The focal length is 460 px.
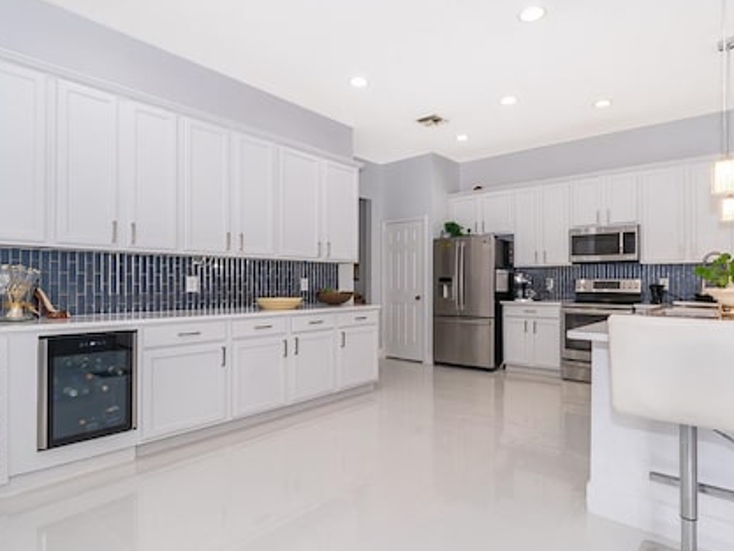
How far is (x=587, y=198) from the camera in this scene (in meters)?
5.30

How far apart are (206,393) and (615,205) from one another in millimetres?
4597

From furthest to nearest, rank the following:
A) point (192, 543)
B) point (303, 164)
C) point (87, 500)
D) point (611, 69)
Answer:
1. point (303, 164)
2. point (611, 69)
3. point (87, 500)
4. point (192, 543)

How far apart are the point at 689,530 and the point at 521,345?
4018 mm

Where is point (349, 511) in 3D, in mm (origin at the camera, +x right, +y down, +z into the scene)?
(-75, 1157, 2215)

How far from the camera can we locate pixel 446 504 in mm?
2242

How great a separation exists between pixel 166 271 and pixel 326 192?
1.68 meters

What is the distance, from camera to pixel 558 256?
5505 millimetres

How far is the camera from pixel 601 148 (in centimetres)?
551

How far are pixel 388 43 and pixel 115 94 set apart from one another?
75.3 inches

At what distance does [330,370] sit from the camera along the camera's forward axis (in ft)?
13.9

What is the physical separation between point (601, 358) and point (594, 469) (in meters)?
0.55

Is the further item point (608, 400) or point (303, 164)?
point (303, 164)

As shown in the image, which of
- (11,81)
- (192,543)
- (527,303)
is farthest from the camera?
(527,303)

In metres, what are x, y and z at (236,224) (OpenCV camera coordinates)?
(-1.05, -0.41, 4.06)

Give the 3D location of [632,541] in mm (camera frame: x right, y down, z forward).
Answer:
(1156, 1154, 1826)

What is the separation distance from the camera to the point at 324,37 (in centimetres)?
352

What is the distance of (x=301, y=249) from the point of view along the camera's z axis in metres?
4.56

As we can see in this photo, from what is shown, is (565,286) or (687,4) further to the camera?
(565,286)

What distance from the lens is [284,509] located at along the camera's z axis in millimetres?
2266

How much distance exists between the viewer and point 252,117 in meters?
4.45

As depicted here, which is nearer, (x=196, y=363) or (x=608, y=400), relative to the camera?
(x=608, y=400)

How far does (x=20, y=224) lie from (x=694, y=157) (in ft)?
19.1
